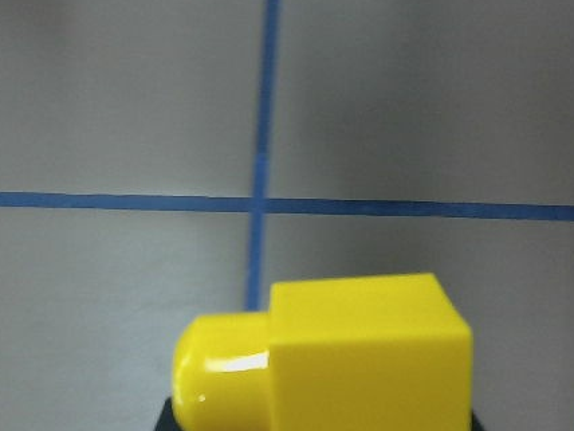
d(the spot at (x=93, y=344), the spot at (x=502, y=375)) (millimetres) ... 284
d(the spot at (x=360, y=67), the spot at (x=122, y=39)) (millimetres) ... 161
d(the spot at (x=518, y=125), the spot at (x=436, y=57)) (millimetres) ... 71
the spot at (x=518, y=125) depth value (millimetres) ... 416
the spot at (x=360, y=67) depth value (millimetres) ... 413
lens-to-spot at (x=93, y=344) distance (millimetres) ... 434
